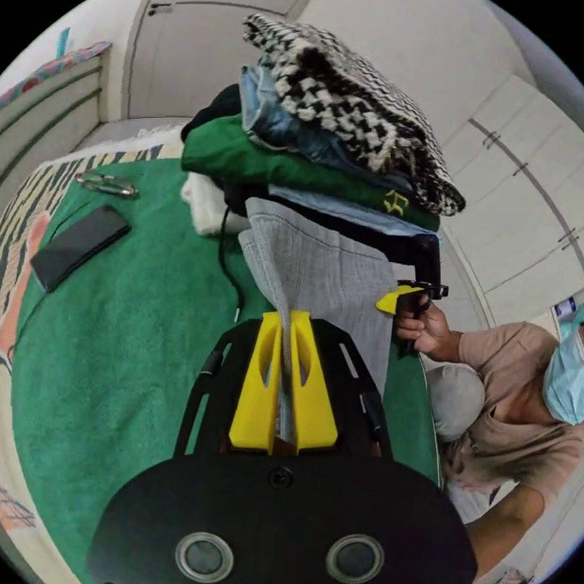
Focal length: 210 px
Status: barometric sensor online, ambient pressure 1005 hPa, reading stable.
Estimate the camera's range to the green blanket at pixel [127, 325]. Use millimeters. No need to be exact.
230 mm
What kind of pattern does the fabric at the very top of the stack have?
A black and white woven pattern
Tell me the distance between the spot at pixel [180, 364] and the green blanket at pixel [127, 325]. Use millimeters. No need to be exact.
93 mm
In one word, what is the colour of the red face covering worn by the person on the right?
Blue
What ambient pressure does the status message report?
The reported ambient pressure is 1005 hPa.
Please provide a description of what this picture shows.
A gripper with yellow fingers holds a piece of grey fabric beside a stack of folded clothes on a bed, while a person at the right holds a second yellow-tipped gripper.
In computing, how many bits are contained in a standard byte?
Eight bits
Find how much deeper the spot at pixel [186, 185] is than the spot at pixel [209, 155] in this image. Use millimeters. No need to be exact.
145 mm
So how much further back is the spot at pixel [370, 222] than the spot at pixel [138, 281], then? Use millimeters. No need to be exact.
79 mm
